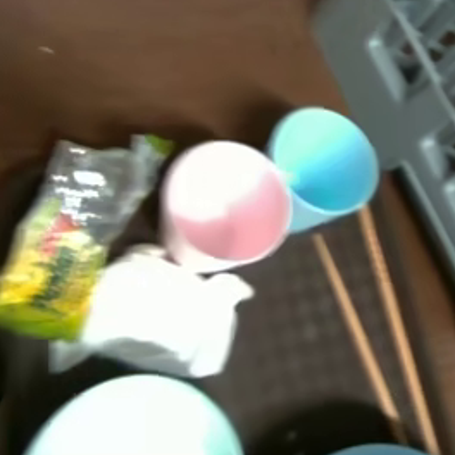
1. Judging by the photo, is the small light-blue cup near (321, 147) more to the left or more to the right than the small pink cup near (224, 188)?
right
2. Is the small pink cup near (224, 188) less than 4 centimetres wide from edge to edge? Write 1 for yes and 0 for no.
0
